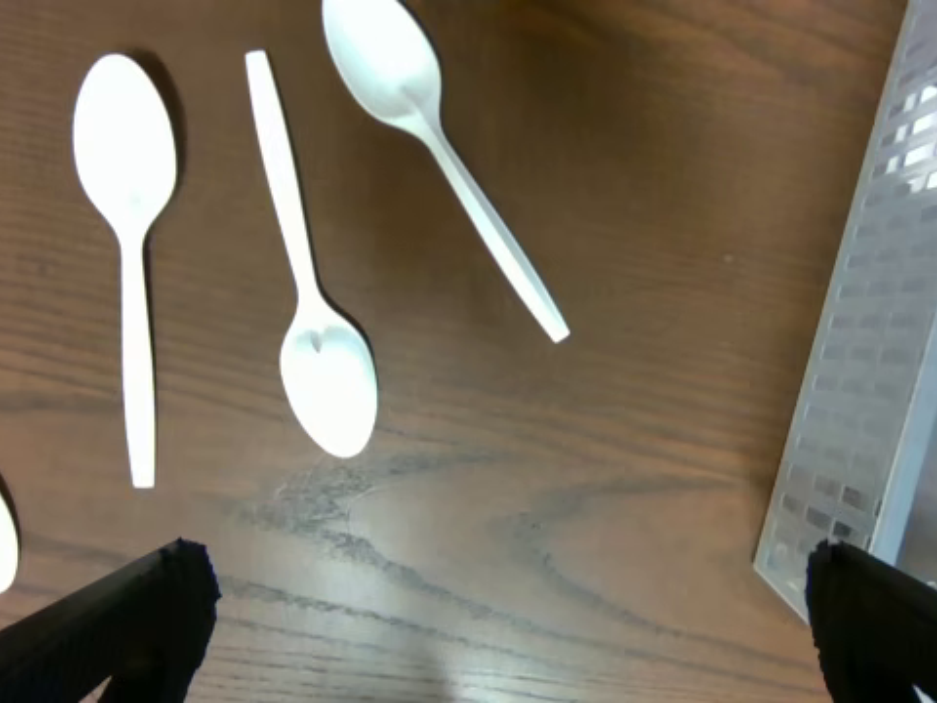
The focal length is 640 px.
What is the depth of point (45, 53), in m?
0.246
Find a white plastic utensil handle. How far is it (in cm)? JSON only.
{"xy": [137, 334], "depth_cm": 25.5}
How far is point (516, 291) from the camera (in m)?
0.272
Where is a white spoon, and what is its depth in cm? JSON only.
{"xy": [325, 358], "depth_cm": 26.2}
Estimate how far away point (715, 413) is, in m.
0.286
